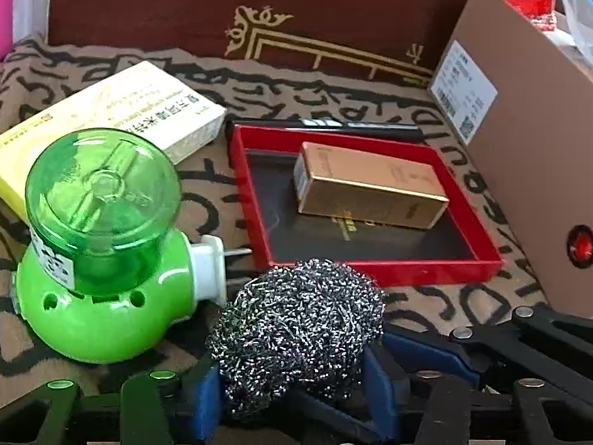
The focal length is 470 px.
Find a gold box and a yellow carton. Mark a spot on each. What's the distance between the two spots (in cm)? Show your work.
Gold box: at (368, 193), depth ≈ 24.3 cm
Yellow carton: at (94, 104), depth ≈ 22.7 cm
Gap in the image plane ≈ 15.2 cm
Depth gap = 24.3 - 22.7 = 1.6 cm
Total distance = √(gap in the image plane² + depth gap²) = √(15.2² + 1.6²) = 15.3 cm
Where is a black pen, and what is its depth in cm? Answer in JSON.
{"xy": [324, 124], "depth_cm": 29.5}
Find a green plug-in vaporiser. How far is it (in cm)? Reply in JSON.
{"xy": [101, 250], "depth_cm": 11.6}
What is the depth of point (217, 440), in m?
0.16
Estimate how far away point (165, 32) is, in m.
0.36
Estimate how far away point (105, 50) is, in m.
0.33
